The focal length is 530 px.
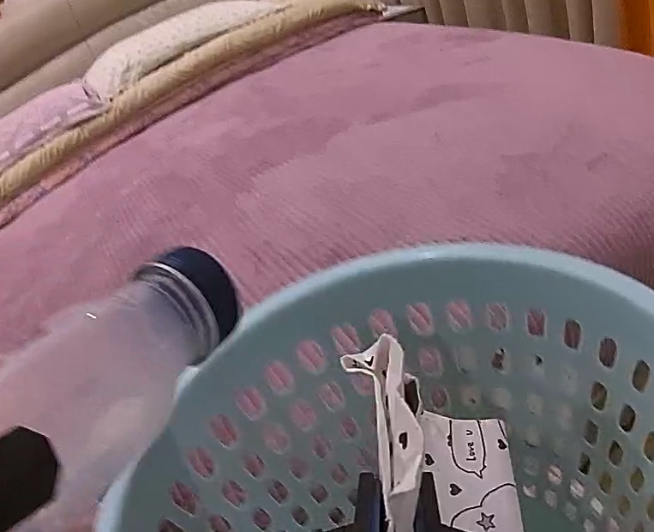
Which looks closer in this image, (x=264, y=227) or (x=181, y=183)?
(x=264, y=227)

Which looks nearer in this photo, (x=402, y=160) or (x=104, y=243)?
(x=402, y=160)

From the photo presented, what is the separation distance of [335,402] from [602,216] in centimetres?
40.9

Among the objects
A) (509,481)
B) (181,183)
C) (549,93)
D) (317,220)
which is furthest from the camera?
(181,183)

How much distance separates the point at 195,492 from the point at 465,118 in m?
0.732

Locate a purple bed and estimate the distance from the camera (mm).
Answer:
(399,153), 775 mm

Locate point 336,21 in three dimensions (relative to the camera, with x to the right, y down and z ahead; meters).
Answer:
(0.008, -0.836, 1.663)

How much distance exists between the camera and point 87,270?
2.738 ft

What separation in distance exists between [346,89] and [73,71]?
4.199 feet

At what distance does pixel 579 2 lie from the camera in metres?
1.471

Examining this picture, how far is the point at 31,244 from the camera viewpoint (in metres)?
1.083

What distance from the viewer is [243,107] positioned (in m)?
1.264

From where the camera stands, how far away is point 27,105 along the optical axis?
1.571 m

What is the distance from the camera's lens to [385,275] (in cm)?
26.6

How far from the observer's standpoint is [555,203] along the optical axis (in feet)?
1.862

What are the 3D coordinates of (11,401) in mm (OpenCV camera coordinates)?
(-80, 29, 112)

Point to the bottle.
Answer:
(89,372)

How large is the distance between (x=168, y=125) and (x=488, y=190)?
3.450ft

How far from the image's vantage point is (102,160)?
139.0 centimetres
